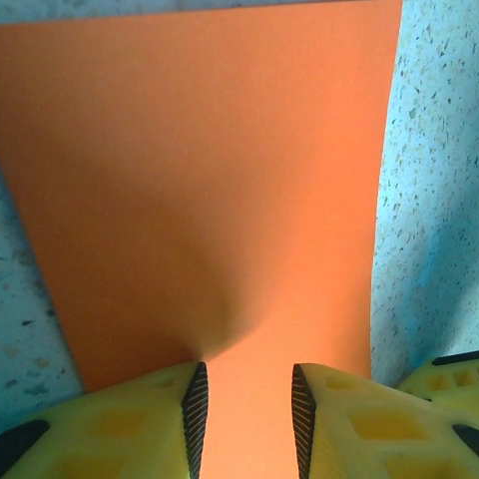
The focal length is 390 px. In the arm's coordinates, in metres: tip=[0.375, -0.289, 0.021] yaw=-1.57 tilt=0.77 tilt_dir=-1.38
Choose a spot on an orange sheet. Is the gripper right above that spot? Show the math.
Orange sheet: at (189, 157)
Going straight down, the gripper lands at: (223, 363)
Error right in the picture ~ -0.008 m
Error up in the picture ~ 0.053 m
Picture right, in the arm's axes = (cos(yaw), sin(yaw)) = (cos(-1.57), sin(-1.57)) = (0.001, -1.000)
Picture up, in the arm's axes = (-sin(yaw), cos(yaw)) = (1.000, 0.001)
Move = error right * picture right + error up * picture up = -0.008 * (0.001, -1.000) + 0.053 * (1.000, 0.001) = (0.053, 0.008) m
New position = tip + move = (0.375, -0.289) + (0.053, 0.008) = (0.428, -0.281) m
Length of the move = sqrt(0.053**2 + 0.008**2) = 0.054 m
Lined up (within 0.02 m)? 0.054 >= 0.02, so no
